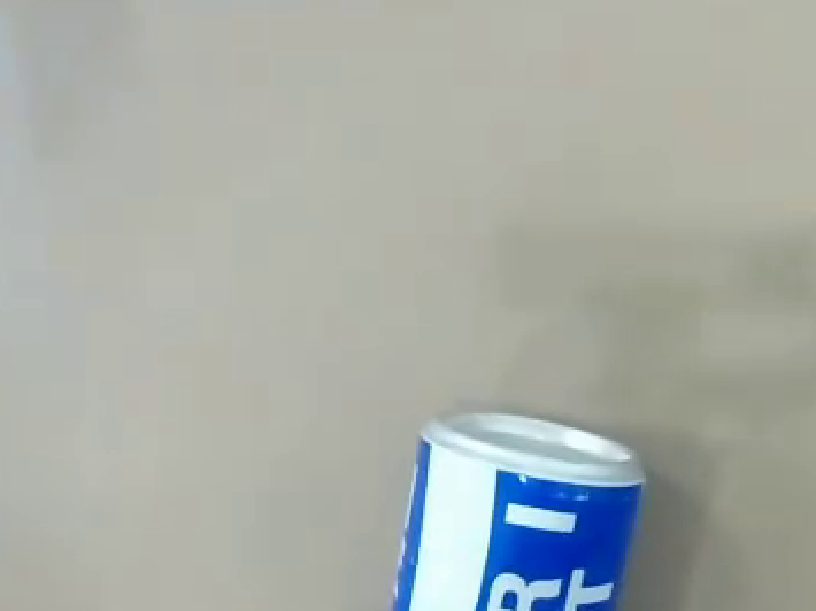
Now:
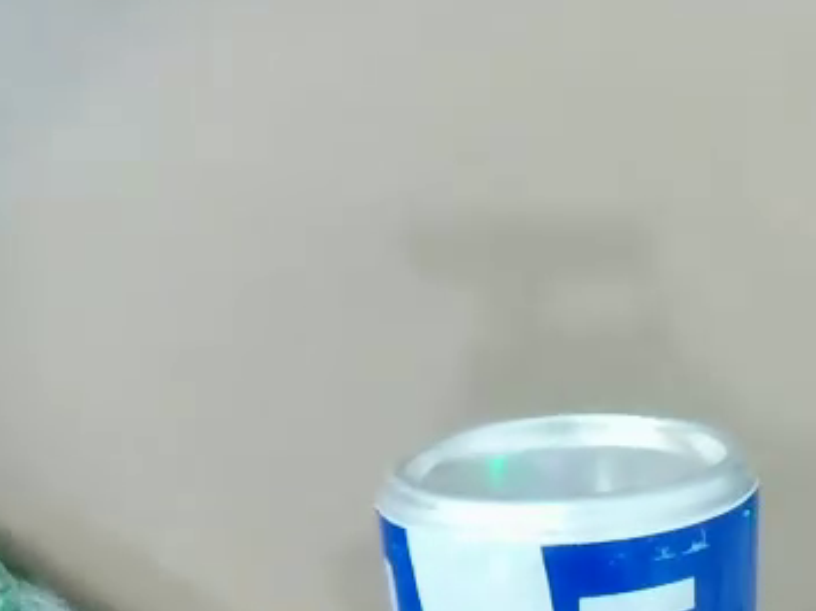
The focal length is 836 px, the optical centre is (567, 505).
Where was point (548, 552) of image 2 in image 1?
moved
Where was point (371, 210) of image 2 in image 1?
[435, 358]
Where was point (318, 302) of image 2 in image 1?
[398, 490]
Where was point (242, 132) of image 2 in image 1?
[249, 291]
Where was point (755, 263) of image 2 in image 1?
out of view
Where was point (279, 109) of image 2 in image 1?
[286, 251]
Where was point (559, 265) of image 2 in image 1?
[702, 379]
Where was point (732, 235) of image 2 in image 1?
out of view
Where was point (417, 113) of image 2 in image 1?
[461, 215]
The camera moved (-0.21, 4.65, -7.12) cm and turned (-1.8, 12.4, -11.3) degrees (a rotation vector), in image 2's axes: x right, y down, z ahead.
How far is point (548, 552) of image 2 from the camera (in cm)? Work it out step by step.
Match in image 1: it moved, so can't triangulate
Estimated depth ≈ 8.9 cm
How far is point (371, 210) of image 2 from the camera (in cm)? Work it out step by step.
Match in image 1: (435, 358)
Lens distortion: too large to triangulate
Estimated depth ≈ 26.9 cm
